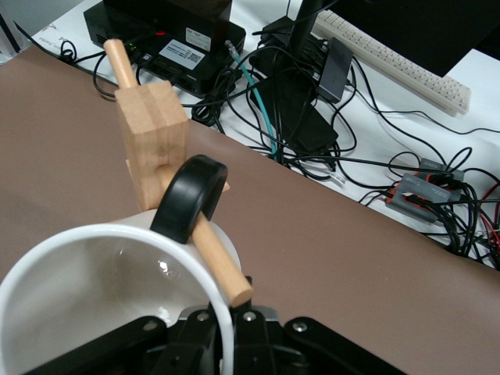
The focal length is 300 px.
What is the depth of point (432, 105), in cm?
73.5
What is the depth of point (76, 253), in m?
0.142
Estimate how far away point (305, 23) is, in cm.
55.0
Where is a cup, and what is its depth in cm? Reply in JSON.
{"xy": [94, 258], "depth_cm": 15.8}
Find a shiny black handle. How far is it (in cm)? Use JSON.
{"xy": [187, 196], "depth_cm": 12.1}
